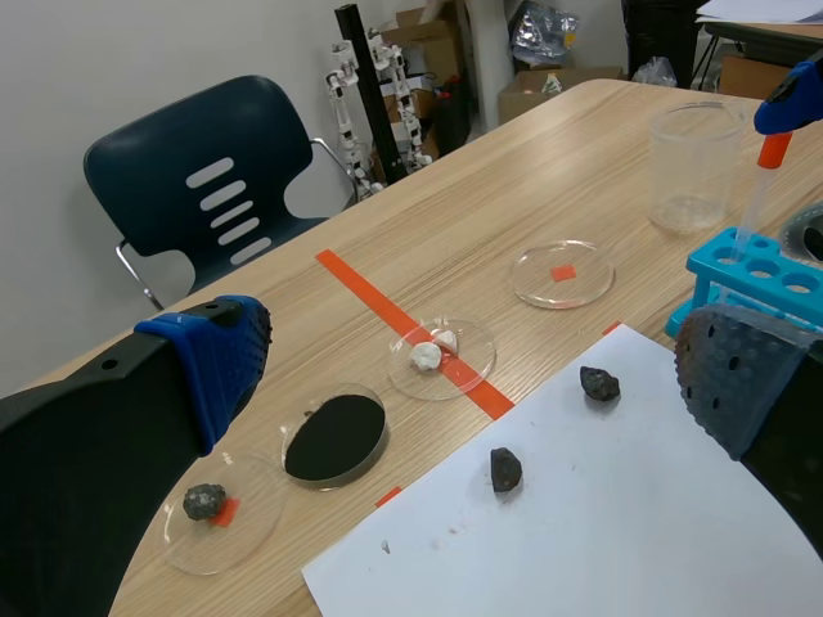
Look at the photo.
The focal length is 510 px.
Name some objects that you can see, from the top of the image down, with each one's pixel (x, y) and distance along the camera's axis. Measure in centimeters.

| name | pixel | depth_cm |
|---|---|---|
| silver plastic bag | [542, 35] | 217.2 |
| cardboard box | [439, 40] | 213.0 |
| silver plastic bag | [659, 70] | 195.3 |
| cardboard box | [743, 77] | 105.7 |
| cardboard box | [524, 94] | 220.2 |
| cardboard box | [423, 100] | 223.8 |
| clear plastic beaker | [695, 147] | 42.0 |
| dark blue chair | [206, 175] | 107.9 |
| clear petri dish | [560, 274] | 46.7 |
| blue test tube rack | [764, 280] | 30.6 |
| white stone | [446, 339] | 42.4 |
| white stone | [425, 356] | 41.2 |
| clear petri dish | [458, 374] | 40.6 |
| black rock | [598, 384] | 34.7 |
| clear petri dish | [341, 431] | 38.6 |
| black rock | [506, 467] | 31.5 |
| white paper sheet | [598, 494] | 30.8 |
| black rock | [202, 501] | 34.8 |
| clear petri dish | [193, 548] | 34.4 |

